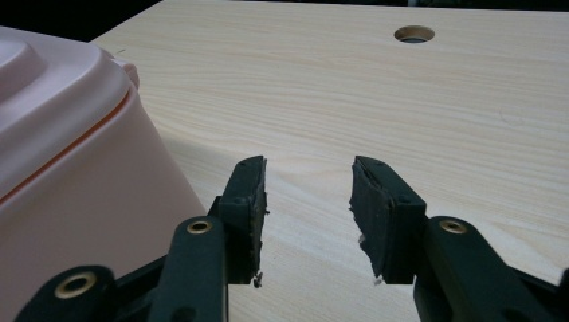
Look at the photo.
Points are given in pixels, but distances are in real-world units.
Going straight from the spot at pixel <369, 134> to the spot at pixel <389, 15> covers 26cm.
Going straight from the spot at pixel <24, 234> to the spot at pixel <520, 108> covers 35cm.
The distance from the spot at pixel <69, 133> to the spot at pixel <375, 136> is 23cm.
